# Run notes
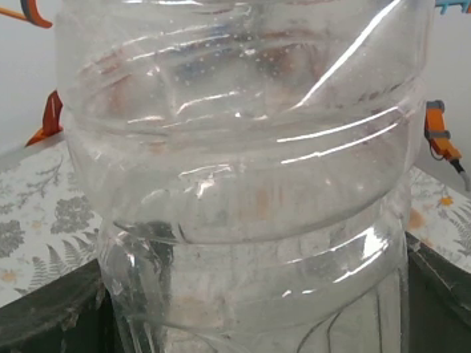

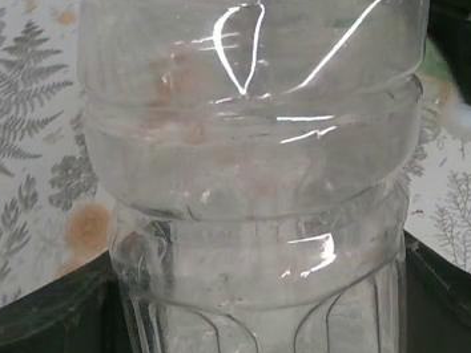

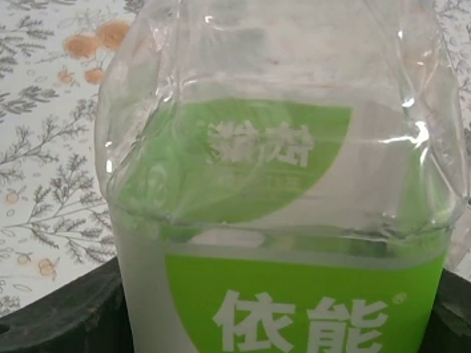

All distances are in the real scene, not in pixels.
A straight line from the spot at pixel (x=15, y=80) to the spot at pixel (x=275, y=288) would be 19.0 inches long.
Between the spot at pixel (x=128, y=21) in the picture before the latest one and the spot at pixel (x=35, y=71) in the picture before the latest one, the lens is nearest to the spot at pixel (x=128, y=21) in the picture before the latest one.
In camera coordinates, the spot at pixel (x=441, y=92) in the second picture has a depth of 16.4 inches.
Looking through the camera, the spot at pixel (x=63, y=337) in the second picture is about 3.2 inches away.
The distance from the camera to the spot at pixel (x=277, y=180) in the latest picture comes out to 2.9 inches.
